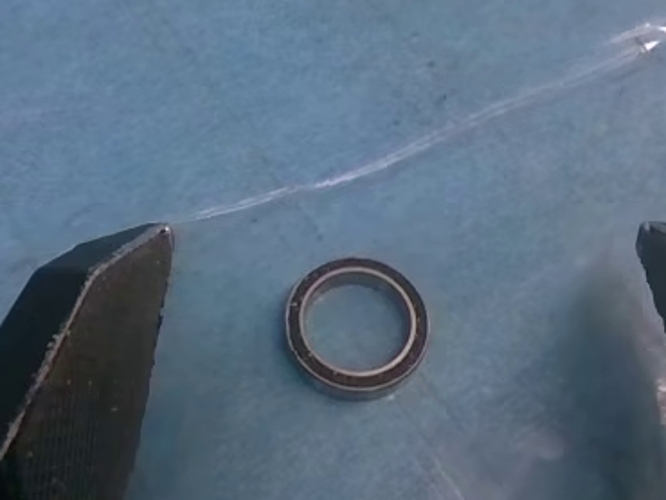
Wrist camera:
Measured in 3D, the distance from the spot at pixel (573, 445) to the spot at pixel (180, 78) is 8.8 cm.
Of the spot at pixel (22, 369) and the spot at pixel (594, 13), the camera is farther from the spot at pixel (594, 13).
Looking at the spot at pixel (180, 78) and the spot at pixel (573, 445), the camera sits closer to the spot at pixel (573, 445).
